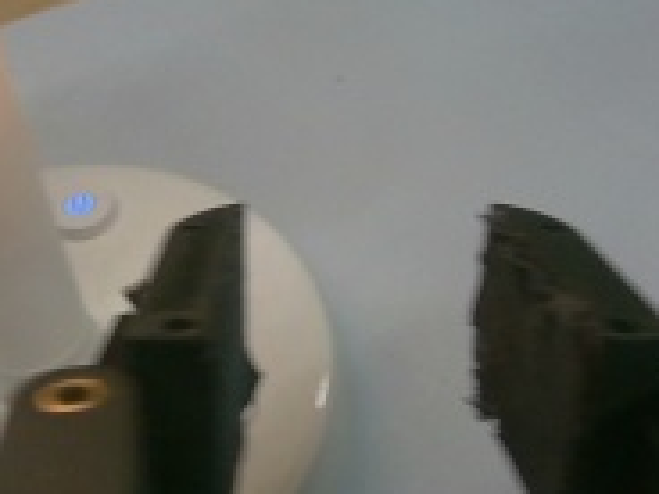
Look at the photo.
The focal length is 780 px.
what is distance of the spot at (102,34) to the camera
No need to be exact. Tell me briefly.
Answer:
Roughly 0.28 meters from the viewpoint.
Is the small blue-lit button at (84,202) less than 0.3 meters from the camera? Return a boolean.
Answer:
True
How far off is the spot at (574,198) from whoever took this picture? No need to be exact. Tell me briefly.
Answer:
Around 0.23 meters.
Estimate the distance from the camera to the spot at (470,87). No need to be exact. Tell me briefly.
Answer:
Looks like 0.26 meters.
Is the spot at (338,5) farther from the camera than the spot at (596,266), or is it the other way around? Tell me briefly.
Answer:
The spot at (338,5) lies farther out.
From where this photo was taken, how far away is the spot at (51,159)? No need to be exact. Tell me briefly.
Answer:
Estimated at 0.23 meters.
